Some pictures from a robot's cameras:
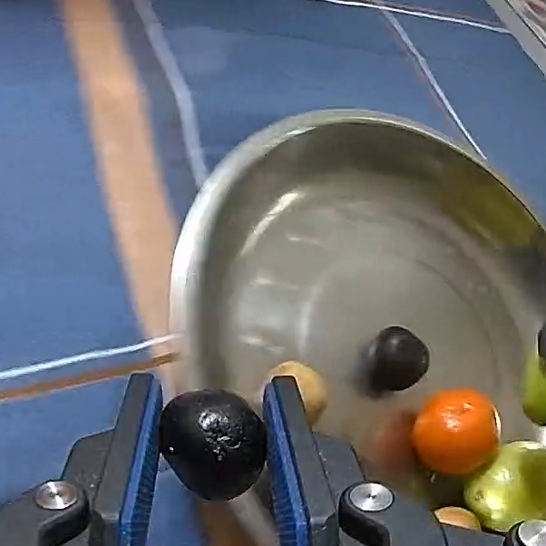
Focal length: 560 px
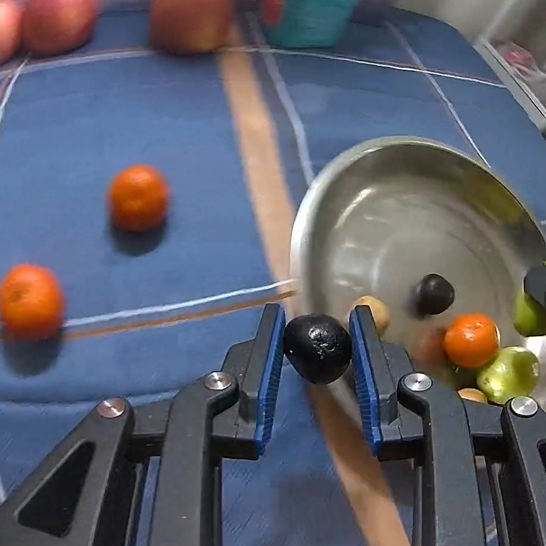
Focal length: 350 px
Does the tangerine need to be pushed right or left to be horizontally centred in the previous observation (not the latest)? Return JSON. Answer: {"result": "left"}
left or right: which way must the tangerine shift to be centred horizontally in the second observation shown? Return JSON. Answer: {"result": "left"}
